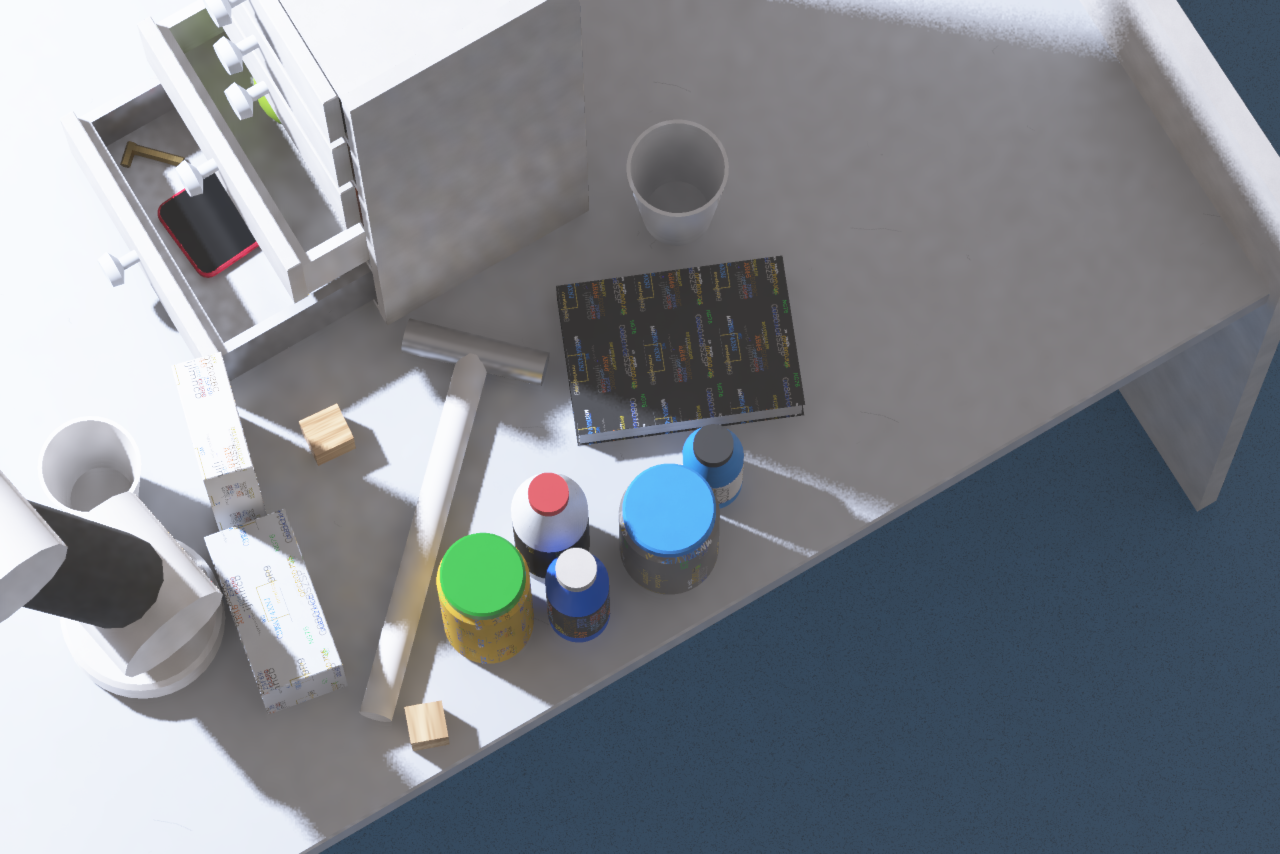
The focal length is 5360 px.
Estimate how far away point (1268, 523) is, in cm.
472.8
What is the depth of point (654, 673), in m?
4.694
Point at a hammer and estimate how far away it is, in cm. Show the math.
Location: (438, 487)
Opposite edges: (384, 721), (479, 335)
Size in pixels = √((479 - 384)² + (721 - 335)²) = 398 px
Actual size ≈ 30.6 cm
Distance from the camera = focal length · actual size / size in pixels = 5360 · 30.6 / 398 = 412.1 cm
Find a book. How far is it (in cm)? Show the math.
Location: (680, 350)
Opposite edges: (566, 366), (794, 335)
Size in pixels = √((794 - 566)² + (366 - 335)²) = 230 px
Actual size ≈ 17.5 cm
Distance from the camera = focal length · actual size / size in pixels = 5360 · 17.5 / 230 = 407.8 cm
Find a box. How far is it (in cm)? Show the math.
Location: (219, 440)
Opposite edges: (194, 449), (244, 435)
Size in pixels = √((244 - 194)² + (449 - 435)²) = 52 px
Actual size ≈ 3.8 cm
Distance from the camera = focal length · actual size / size in pixels = 5360 · 3.8 / 52 = 391.7 cm
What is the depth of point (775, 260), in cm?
409.1
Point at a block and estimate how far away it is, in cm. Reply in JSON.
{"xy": [327, 434], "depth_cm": 405.6}
